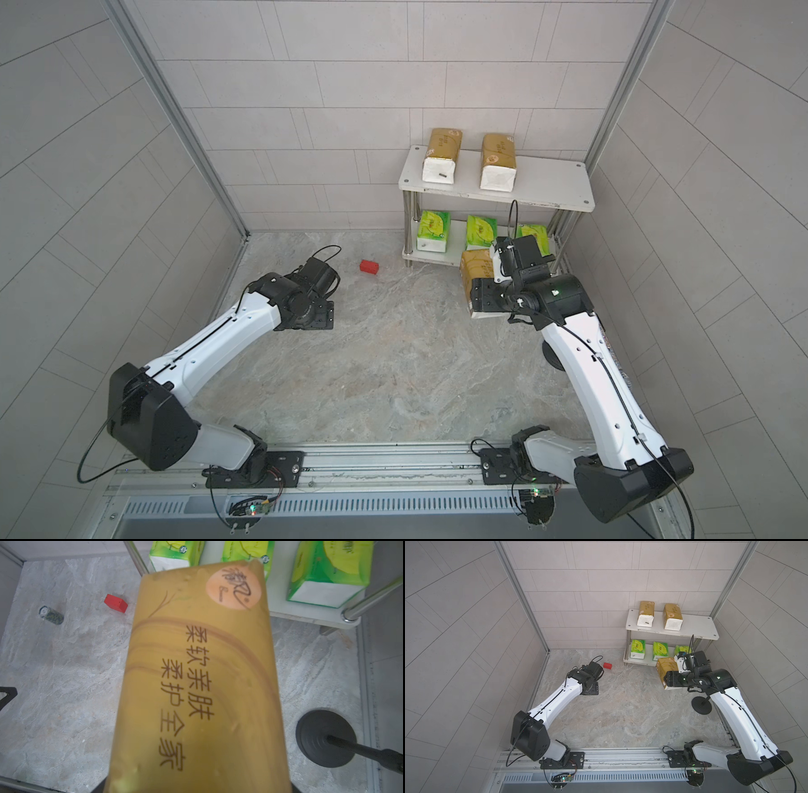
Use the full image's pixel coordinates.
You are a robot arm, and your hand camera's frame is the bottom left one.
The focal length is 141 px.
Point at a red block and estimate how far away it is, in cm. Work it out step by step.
Location: (115, 602)
Endpoints: (105, 599), (126, 607)
Size in pixels = sqrt((126 - 105)**2 + (607 - 599)**2) = 22 px
True size ~ 7.0 cm
Depth = focal length * true size / size in pixels = 141 * 7.0 / 22 = 44.9 cm
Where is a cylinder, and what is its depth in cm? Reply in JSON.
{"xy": [51, 615], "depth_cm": 45.9}
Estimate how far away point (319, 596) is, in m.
0.276
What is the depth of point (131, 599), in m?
0.463
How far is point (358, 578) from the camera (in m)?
0.237
